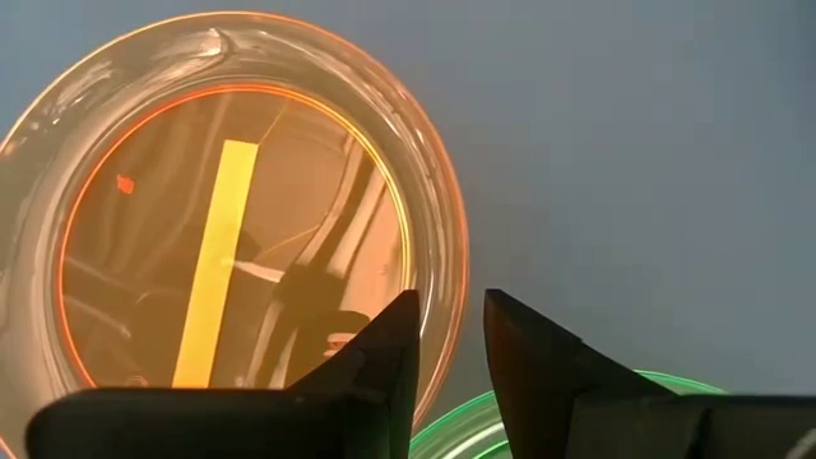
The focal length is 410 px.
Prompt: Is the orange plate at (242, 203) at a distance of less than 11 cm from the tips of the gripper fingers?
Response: Yes

